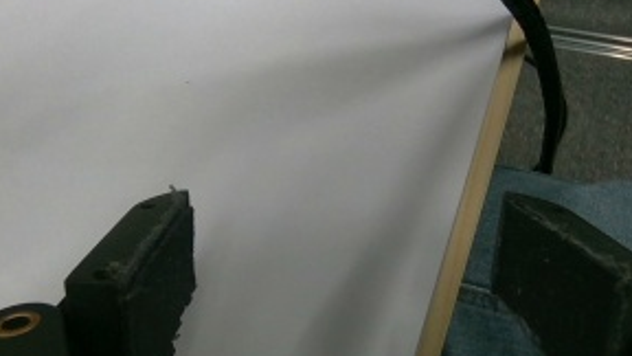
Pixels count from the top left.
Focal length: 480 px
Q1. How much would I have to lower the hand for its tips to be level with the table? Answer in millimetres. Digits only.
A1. 39

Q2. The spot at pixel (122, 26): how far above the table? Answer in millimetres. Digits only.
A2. 0

